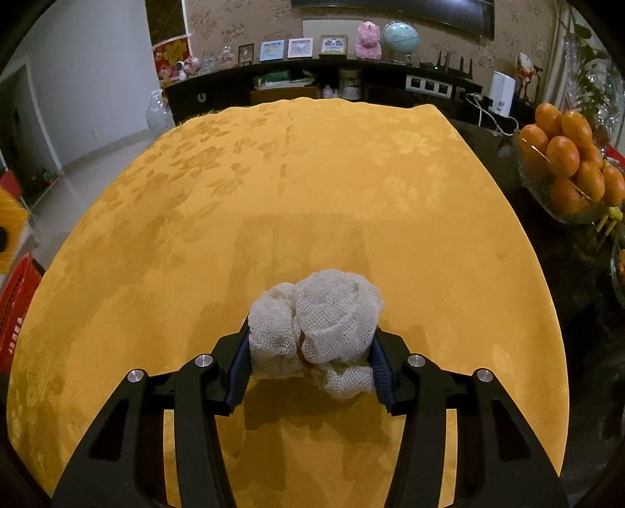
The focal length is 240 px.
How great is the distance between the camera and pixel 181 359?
11.5cm

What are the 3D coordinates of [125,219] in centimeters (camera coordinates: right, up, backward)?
(-19.8, 4.0, -20.0)

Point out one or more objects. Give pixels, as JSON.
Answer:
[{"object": "white mesh wad", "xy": [316, 324]}]

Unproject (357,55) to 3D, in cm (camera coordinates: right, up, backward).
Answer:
(22.1, 95.8, -83.6)

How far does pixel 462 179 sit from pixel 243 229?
0.225 meters

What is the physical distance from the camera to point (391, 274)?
14.5 cm

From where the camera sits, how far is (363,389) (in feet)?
0.272

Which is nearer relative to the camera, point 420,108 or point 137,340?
point 137,340

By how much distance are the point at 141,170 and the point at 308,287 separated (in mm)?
333

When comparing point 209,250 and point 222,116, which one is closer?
point 209,250

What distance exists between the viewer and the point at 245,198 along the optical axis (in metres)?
0.203

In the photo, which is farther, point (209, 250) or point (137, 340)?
point (209, 250)

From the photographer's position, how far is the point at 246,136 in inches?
11.78

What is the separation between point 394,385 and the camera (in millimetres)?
68

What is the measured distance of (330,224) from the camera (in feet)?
0.579

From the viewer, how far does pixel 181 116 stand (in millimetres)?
1073

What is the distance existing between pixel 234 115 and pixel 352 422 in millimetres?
478
